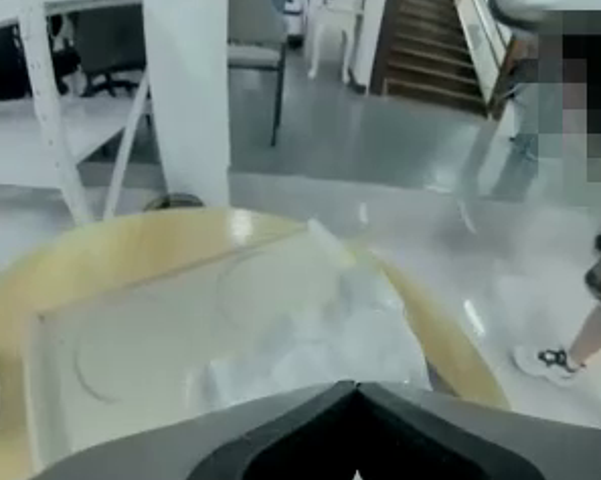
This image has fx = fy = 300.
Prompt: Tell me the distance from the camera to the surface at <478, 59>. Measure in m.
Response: 3.02

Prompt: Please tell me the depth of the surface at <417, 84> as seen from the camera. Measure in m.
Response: 2.85

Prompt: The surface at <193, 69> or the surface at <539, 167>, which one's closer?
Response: surface at <193, 69>

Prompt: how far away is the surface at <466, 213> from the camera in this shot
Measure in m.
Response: 1.41

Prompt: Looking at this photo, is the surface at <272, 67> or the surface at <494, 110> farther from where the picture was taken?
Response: surface at <494, 110>

